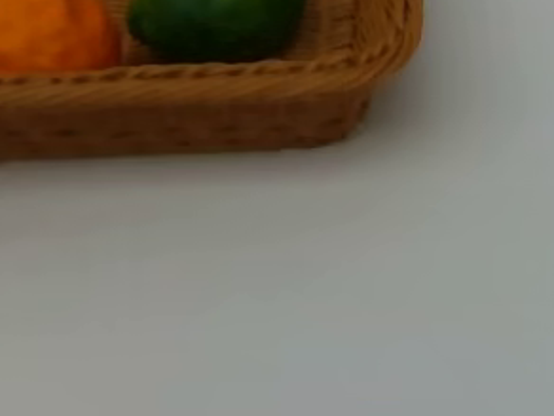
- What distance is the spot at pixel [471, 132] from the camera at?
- 55.5 cm.
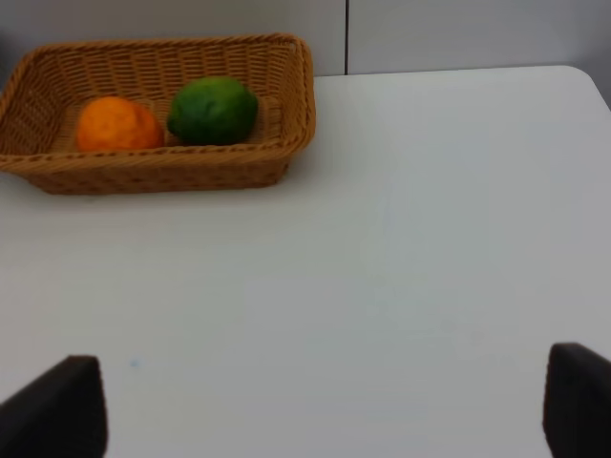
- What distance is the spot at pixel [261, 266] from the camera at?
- 48.9 cm.
